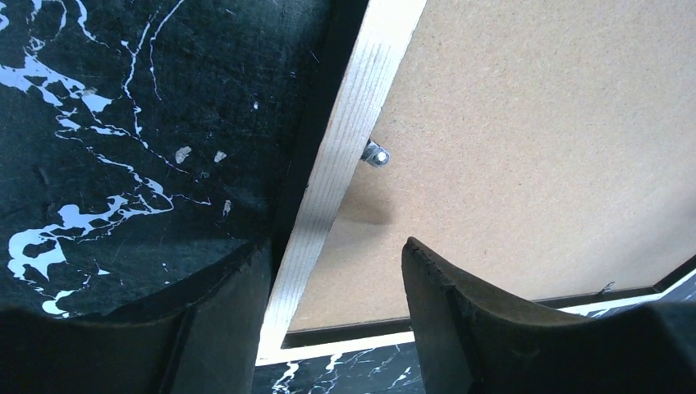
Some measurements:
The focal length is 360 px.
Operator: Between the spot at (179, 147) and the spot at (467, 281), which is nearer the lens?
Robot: the spot at (467, 281)
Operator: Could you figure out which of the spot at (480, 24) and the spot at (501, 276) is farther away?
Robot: the spot at (501, 276)
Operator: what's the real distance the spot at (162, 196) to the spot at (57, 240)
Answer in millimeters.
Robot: around 40 millimeters
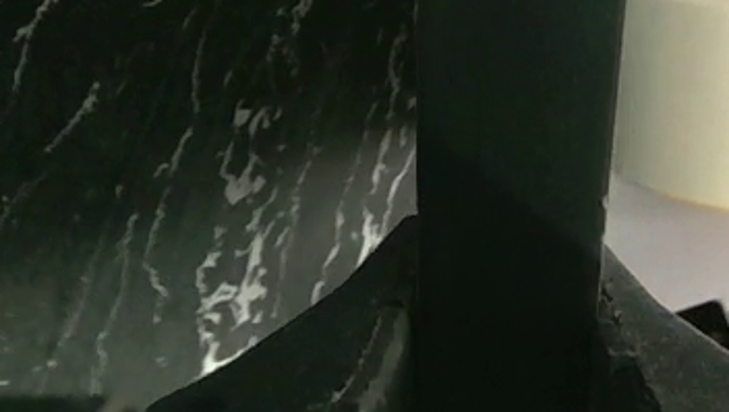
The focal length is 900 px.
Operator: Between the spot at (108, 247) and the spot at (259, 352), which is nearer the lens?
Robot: the spot at (259, 352)
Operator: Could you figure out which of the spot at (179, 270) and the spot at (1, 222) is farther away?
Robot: the spot at (179, 270)
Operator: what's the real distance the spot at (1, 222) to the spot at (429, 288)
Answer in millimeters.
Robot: around 212 millimeters
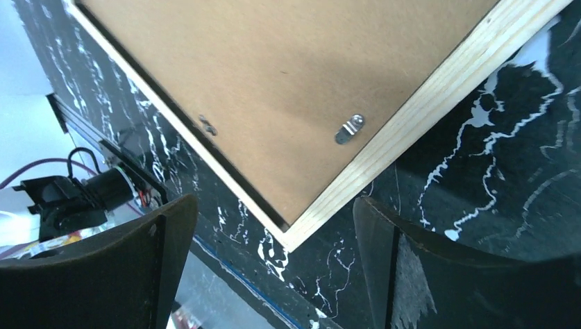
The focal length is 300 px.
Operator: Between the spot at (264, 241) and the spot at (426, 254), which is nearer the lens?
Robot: the spot at (426, 254)
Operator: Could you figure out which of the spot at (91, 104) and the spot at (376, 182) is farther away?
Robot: the spot at (91, 104)
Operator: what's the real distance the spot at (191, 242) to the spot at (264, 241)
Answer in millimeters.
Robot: around 202 millimeters
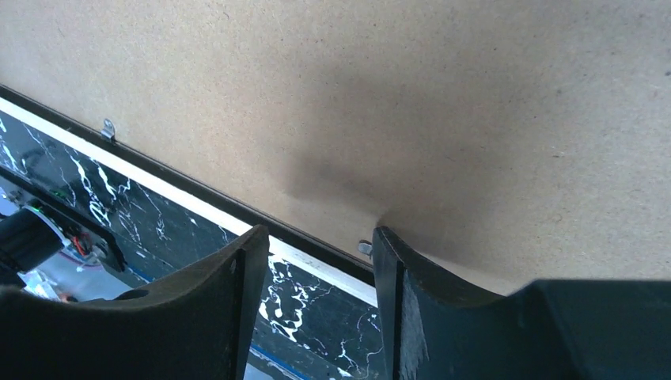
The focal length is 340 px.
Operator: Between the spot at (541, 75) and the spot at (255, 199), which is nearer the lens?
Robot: the spot at (541, 75)
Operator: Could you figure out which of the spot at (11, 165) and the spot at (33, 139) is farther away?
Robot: the spot at (11, 165)
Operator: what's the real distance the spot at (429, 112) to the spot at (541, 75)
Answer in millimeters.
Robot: around 32 millimeters
